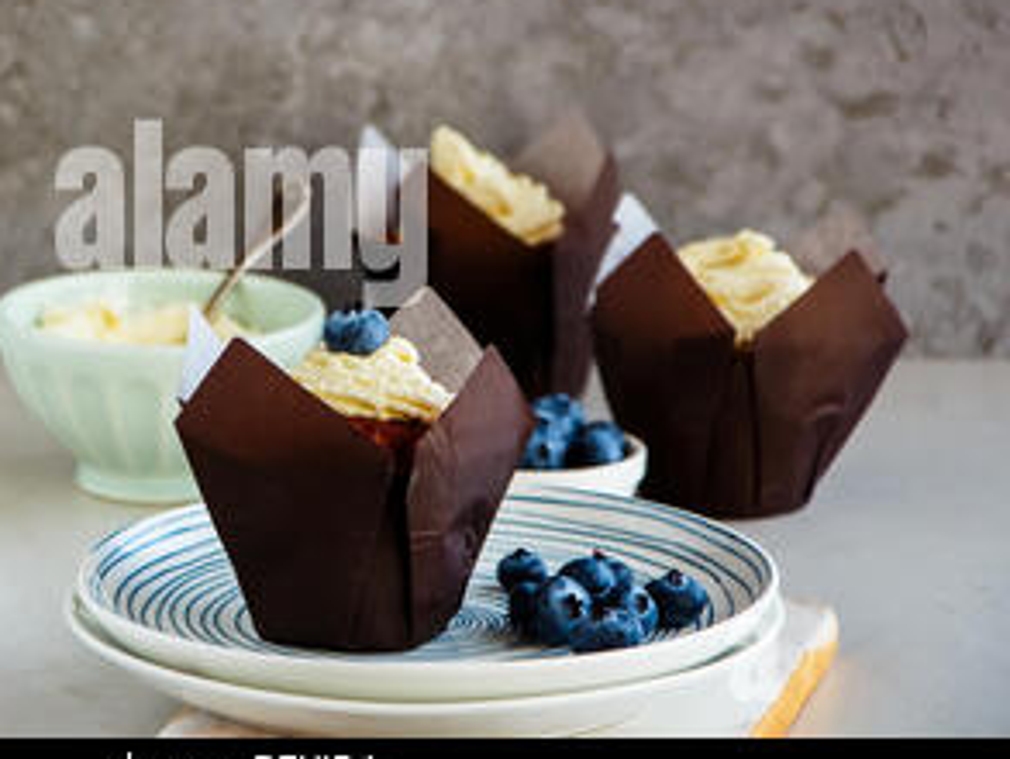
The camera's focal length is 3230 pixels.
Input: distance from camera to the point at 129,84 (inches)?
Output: 44.1
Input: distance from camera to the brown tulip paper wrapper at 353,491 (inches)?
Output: 30.9
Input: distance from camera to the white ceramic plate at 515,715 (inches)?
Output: 29.1
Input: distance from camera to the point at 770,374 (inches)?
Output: 36.5
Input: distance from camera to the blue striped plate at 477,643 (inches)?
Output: 31.7
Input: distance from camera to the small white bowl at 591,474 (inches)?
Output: 35.5
